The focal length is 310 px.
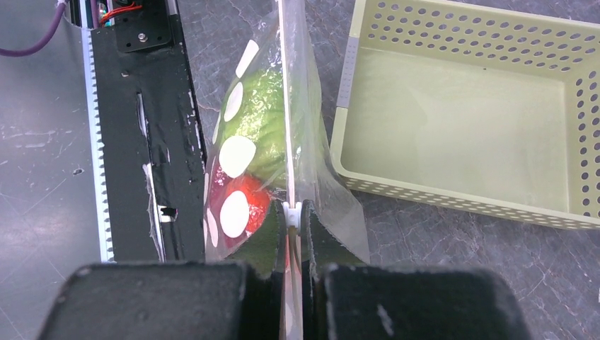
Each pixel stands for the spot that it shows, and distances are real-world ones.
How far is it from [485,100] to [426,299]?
1.384 feet

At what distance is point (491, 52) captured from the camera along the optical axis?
1.197 feet

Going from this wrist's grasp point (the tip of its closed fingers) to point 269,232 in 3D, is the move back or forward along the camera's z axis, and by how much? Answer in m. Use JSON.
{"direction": "back", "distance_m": 0.049}

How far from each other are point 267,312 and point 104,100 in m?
0.416

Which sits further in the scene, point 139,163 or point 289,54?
point 139,163

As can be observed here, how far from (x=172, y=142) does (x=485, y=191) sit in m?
0.369

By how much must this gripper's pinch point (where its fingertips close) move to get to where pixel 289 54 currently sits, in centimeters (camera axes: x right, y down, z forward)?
(-0.3, -7.7, 0.9)

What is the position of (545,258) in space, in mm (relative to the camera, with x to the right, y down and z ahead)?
(269, 96, 330)

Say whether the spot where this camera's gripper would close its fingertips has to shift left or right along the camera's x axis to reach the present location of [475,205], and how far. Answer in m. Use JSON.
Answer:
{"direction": "right", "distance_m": 0.168}

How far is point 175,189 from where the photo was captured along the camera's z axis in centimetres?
34.8

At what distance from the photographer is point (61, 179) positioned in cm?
35.0

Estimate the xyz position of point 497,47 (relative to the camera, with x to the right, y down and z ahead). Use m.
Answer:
(0.235, -0.145, 0.357)

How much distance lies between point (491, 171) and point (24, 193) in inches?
21.17

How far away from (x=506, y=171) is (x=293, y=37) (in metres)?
0.320

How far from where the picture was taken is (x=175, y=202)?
34.4 cm

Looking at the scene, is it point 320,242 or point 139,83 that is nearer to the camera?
point 320,242

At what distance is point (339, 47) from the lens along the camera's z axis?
0.400 m

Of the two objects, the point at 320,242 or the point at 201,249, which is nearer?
the point at 320,242

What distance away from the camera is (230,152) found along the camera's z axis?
184mm

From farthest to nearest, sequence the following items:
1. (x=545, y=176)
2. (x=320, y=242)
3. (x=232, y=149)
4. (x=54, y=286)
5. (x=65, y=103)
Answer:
1. (x=65, y=103)
2. (x=545, y=176)
3. (x=54, y=286)
4. (x=232, y=149)
5. (x=320, y=242)

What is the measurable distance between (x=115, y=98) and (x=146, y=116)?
0.157 ft

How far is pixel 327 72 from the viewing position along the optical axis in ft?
1.276

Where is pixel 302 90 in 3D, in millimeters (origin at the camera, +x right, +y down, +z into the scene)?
(2, -43, 161)

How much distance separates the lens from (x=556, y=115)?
37.2cm

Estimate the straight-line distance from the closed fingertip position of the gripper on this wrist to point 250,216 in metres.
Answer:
0.034

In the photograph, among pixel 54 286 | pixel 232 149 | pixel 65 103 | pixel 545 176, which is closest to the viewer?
pixel 232 149

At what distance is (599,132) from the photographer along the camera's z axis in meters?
0.325
